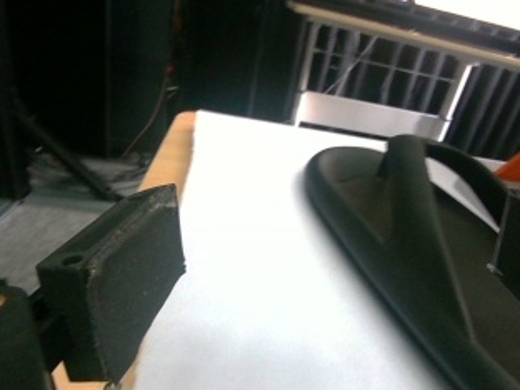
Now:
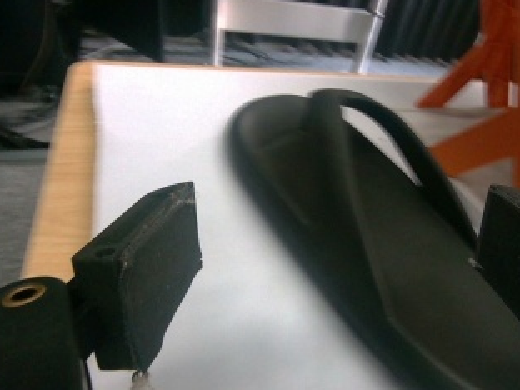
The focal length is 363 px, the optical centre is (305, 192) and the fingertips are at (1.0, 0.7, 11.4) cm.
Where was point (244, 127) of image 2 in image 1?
[322, 164]
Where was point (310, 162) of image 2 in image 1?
[385, 199]
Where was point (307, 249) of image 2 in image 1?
[378, 269]
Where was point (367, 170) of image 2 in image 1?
[444, 213]
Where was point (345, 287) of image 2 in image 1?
[418, 305]
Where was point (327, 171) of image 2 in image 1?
[406, 195]
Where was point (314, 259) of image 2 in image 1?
[384, 279]
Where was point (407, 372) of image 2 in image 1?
out of view
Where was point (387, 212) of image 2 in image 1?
[465, 251]
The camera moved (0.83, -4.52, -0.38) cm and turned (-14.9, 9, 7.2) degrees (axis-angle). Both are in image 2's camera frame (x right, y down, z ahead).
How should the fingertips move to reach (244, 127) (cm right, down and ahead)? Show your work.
In image 1: (322, 164)
Lens distortion: small
Corrected for the turn = (322, 164) rotated by (14.9, -9, -7.2) degrees = (254, 66)
Disparity in y = 66 - 127 = -61 px
Pixels from centre = 66 - 192 = -126 px
Depth = (focal length · move down - pixels from centre · move ahead) / disparity = (363 · (-4.52) - (-126) · (-0.38)) / (-61) = (-1640.76 - 47.88) / (-61) = -1688.64 / (-61) = 27.7 cm
Right of the camera = (x - centre x) · depth / focal length = (244 - 305) · 27.7 / 363 = -4.7 cm
Down from the camera = (y - centre y) · depth / focal length = (127 - 192) · 27.7 / 363 = -5.0 cm
Offset = (right, down, depth) - fingertips = (-4.7, -5.0, 27.7) - (1.0, 0.7, 11.4) = (-5.7, -5.7, 16.3) cm
Would closing now pinch that exact spot? no
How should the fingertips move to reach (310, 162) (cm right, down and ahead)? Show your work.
In image 1: (385, 199)
Lens distortion: small
Corrected for the turn = (385, 199) rotated by (14.9, -9, -7.2) degrees = (322, 97)
Disparity in y = 97 - 162 = -65 px
Pixels from centre = 97 - 192 = -95 px
Depth = (focal length · move down - pixels from centre · move ahead) / disparity = (363 · (-4.52) - (-95) · (-0.38)) / (-65) = (-1640.76 - 36.1) / (-65) = -1676.86 / (-65) = 25.8 cm
Right of the camera = (x - centre x) · depth / focal length = (310 - 305) · 25.8 / 363 = 0.4 cm
Down from the camera = (y - centre y) · depth / focal length = (162 - 192) · 25.8 / 363 = -2.1 cm
Offset = (right, down, depth) - fingertips = (0.4, -2.1, 25.8) - (1.0, 0.7, 11.4) = (-0.6, -2.8, 14.4) cm
Would closing now pinch that exact spot? no
